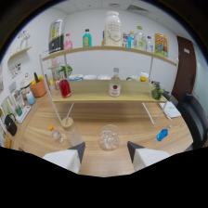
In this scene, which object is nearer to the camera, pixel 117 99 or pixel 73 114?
pixel 117 99

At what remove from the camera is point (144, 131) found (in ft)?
1.135

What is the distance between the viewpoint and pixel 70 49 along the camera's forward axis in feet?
0.549

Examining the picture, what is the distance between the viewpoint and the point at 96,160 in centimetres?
24.7

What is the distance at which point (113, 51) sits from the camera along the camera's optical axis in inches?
64.73

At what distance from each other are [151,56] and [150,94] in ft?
0.536

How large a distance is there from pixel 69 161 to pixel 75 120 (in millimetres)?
362

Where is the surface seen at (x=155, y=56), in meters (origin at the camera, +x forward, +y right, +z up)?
(0.172, 0.155, 0.146)

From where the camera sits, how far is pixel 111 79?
25.6cm

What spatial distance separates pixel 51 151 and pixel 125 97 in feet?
1.256

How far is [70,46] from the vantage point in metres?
0.255

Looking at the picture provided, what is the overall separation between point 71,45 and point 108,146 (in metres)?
0.441

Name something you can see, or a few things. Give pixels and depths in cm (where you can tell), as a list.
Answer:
- small blue bottle (161, 135): 27.1 cm
- red bottle (65, 87): 26.1 cm
- round wooden coaster (68, 122): 21.0 cm
- orange cap (51, 128): 24.1 cm
- red label (114, 85): 25.5 cm
- clear glass (108, 137)

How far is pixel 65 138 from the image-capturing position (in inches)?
12.32

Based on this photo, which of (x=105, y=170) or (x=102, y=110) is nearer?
(x=105, y=170)

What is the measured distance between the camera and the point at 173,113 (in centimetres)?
40.1

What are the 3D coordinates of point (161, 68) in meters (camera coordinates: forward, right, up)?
(1.796, 1.718, 1.096)

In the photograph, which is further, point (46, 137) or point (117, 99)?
point (46, 137)
